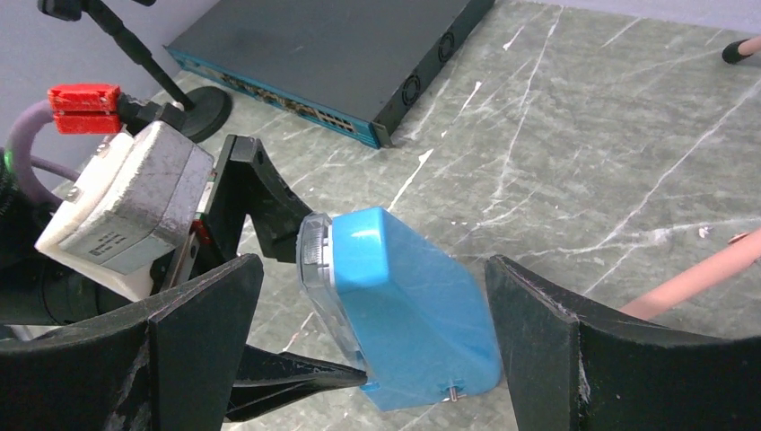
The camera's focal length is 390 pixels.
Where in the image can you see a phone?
not in the image
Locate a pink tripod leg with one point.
(691, 277)
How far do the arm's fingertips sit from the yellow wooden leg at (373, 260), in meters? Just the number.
not visible
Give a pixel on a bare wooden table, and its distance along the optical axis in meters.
not found
